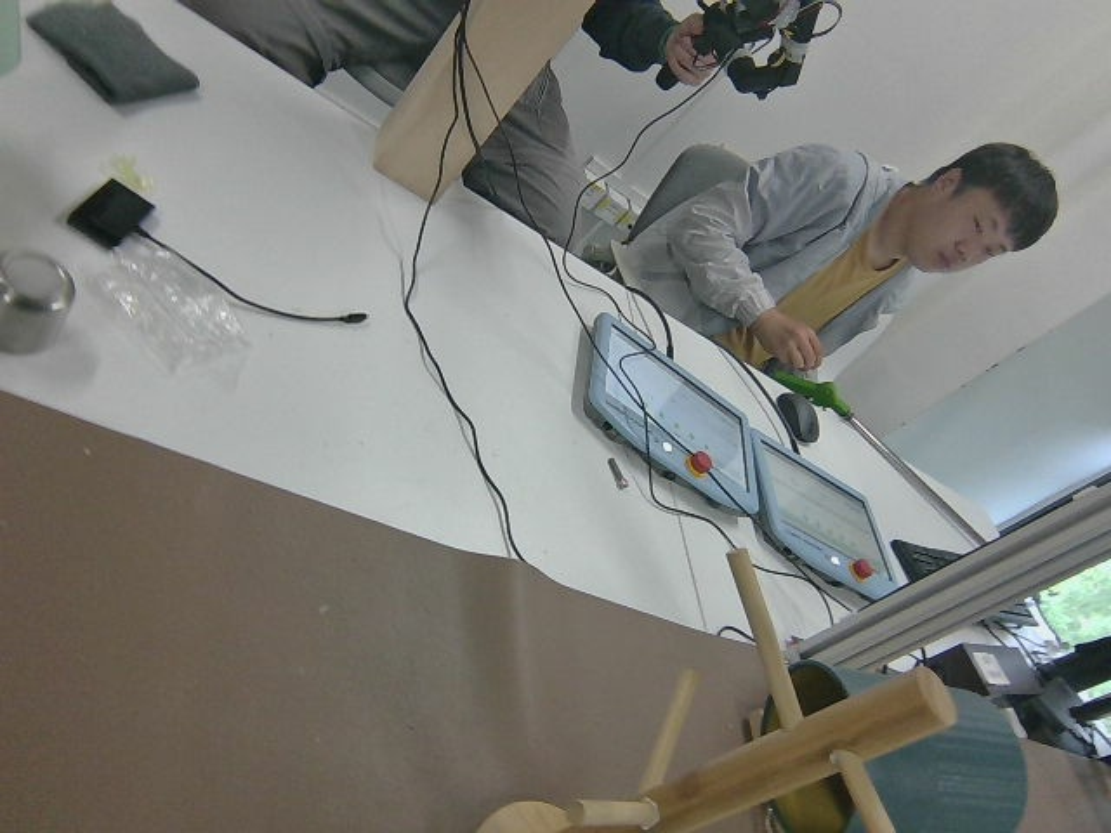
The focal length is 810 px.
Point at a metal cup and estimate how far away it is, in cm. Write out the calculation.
Location: (32, 301)
Edges: (38, 252), (38, 349)
Span in the image = 349 − 252 = 97 px
Physical span ≈ 7.1 cm
Distance = focal length × physical span / span in the image = 810 × 7.1 / 97 = 59.3 cm
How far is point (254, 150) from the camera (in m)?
0.911
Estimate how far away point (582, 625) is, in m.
0.643
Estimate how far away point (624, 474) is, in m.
1.010
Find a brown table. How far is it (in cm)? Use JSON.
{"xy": [262, 660], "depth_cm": 45.8}
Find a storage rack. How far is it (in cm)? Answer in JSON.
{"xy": [816, 748], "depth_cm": 33.4}
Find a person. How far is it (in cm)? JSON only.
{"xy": [851, 243], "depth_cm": 165.9}
